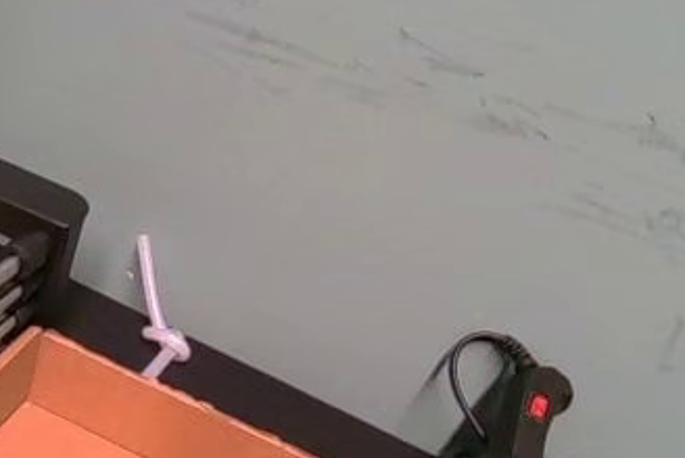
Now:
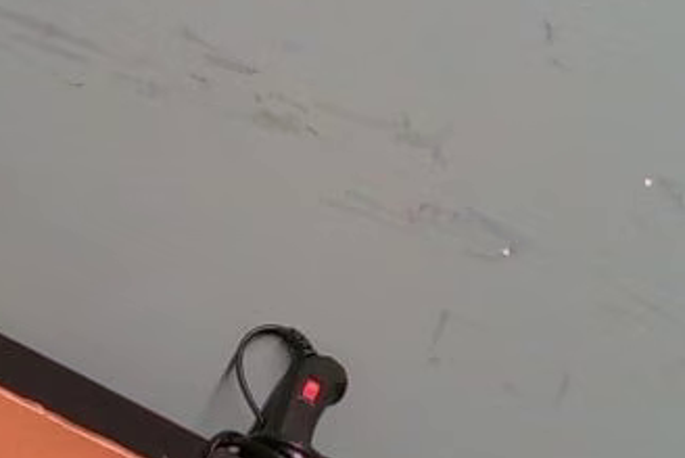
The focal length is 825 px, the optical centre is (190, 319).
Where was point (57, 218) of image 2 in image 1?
[256, 226]
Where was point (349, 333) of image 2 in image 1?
[571, 341]
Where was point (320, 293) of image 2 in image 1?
[541, 301]
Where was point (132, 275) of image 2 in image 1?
[336, 282]
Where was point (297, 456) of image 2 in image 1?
out of view
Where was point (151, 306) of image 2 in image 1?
[354, 313]
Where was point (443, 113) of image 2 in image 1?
out of view
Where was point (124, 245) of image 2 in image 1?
[328, 253]
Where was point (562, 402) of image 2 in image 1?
out of view
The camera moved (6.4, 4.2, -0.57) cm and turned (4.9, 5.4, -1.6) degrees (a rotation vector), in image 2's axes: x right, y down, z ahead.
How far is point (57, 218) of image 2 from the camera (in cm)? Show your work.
Same point in image 1: (256, 226)
Lens distortion: small
Corrected for the turn = (256, 226) rotated by (-4.9, -5.4, 1.6) degrees = (179, 298)
Parallax in x = 179 − 57 = 122 px
Pixels from centre = 179 − 190 = -11 px
Depth = (focal length × move right − pixels from centre × move ahead) / parallax = (825 × 6.4 − (-11) × (-0.57)) / 122 = (5280 − 6.27) / 122 = 5273.73 / 122 = 43.2 cm
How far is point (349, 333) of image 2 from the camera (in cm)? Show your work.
Same point in image 1: (571, 341)
Lens distortion: small
Corrected for the turn = (571, 341) rotated by (-4.9, -5.4, 1.6) degrees = (481, 419)
Parallax in x = 481 − 349 = 132 px
Pixels from centre = 481 − 190 = 291 px
Depth = (focal length × move right − pixels from centre × move ahead) / parallax = (825 × 6.4 − 291 × (-0.57)) / 132 = (5280 − (-165.87)) / 132 = 5445.87 / 132 = 41.3 cm
